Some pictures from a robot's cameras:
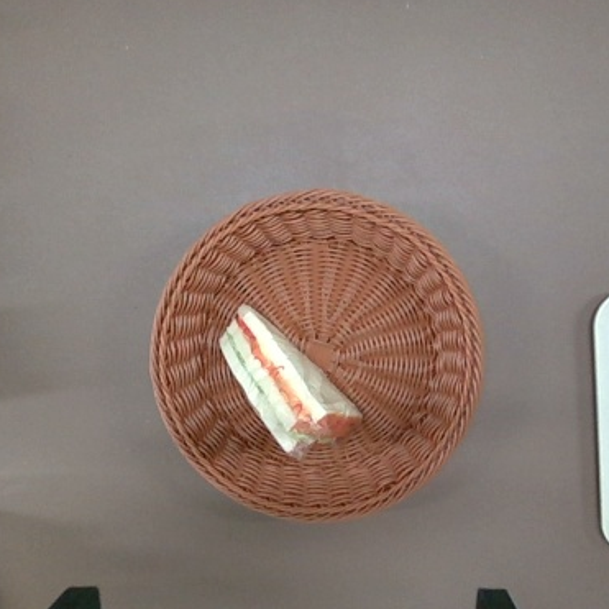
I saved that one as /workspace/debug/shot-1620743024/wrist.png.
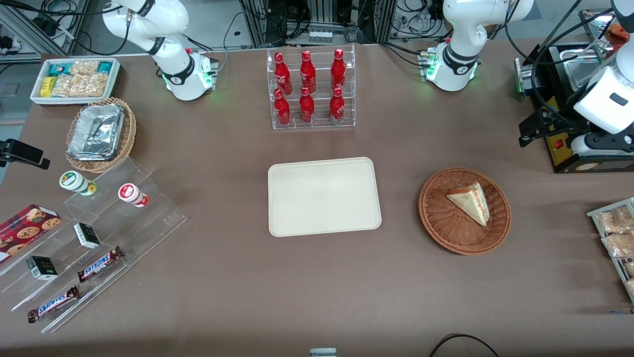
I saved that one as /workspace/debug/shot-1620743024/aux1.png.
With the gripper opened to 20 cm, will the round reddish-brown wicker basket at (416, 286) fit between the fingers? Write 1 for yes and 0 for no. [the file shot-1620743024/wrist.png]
0
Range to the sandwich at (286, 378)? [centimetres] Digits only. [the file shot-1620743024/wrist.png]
51.9
